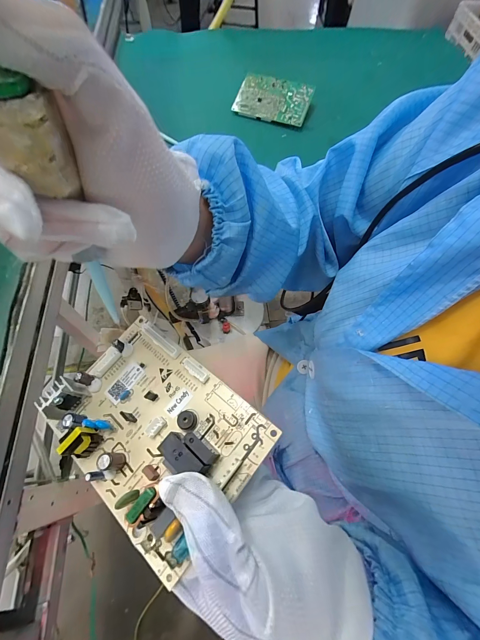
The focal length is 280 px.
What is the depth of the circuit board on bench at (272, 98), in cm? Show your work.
Edges: (237, 92), (309, 108)
Actual size ≈ 14.3 cm
Apparent size = √((309 − 237)² + (108 − 92)²) = 74 px
Distance from the camera = focal length × actual size / apparent size = 280 × 14.3 / 74 = 54.1 cm
